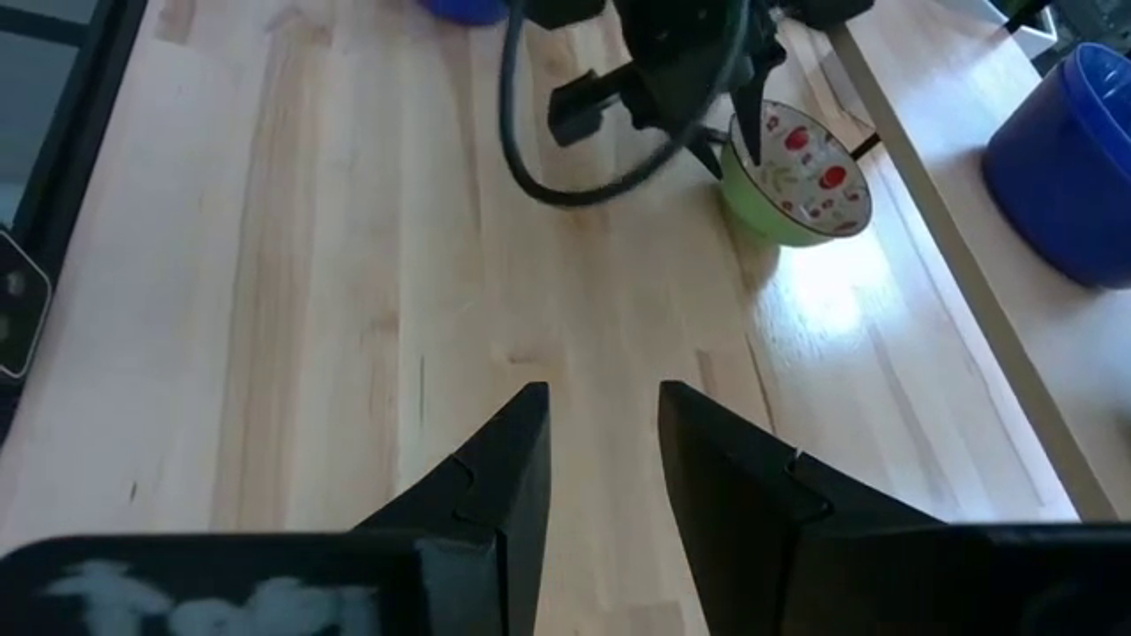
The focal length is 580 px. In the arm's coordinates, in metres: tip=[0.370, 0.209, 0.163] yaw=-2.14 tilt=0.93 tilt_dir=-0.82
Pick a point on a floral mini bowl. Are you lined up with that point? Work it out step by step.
Floral mini bowl: pixel (799, 196)
Going straight down, the gripper lands at: (464, 547)
Gap right in the image: about 0.235 m
Gap up in the image: about 0.263 m
Image right, in the arm's axes = (cos(yaw), sin(yaw)) = (cos(-2.14), sin(-2.14)) = (-0.539, -0.842)
Image up, in the arm's axes = (-sin(yaw), cos(yaw)) = (0.842, -0.539)
Move = gap right * image right + gap up * image up = 0.235 * (-0.539, -0.842) + 0.263 * (0.842, -0.539) = (0.095, -0.340) m
Goal = tip + move = (0.370, 0.209) + (0.095, -0.340) = (0.465, -0.131) m
Distance to move = sqrt(0.095^2 + (-0.340)^2) = 0.353 m
Lined up (within 0.02 m)? 0.353 >= 0.02, so no
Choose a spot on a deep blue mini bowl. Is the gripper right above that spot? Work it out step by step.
Deep blue mini bowl: pixel (1057, 152)
Going straight down, the gripper lands at: (464, 547)
Gap right in the image: about 0.217 m
Gap up in the image: about 0.147 m
Image right, in the arm's axes = (cos(yaw), sin(yaw)) = (cos(-2.14), sin(-2.14)) = (-0.539, -0.842)
Image up, in the arm's axes = (-sin(yaw), cos(yaw)) = (0.842, -0.539)
Move = gap right * image right + gap up * image up = 0.217 * (-0.539, -0.842) + 0.147 * (0.842, -0.539) = (0.007, -0.262) m
Goal = tip + move = (0.370, 0.209) + (0.007, -0.262) = (0.377, -0.053) m
Distance to move = sqrt(0.007^2 + (-0.262)^2) = 0.262 m
Lined up (within 0.02 m)? 0.262 >= 0.02, so no
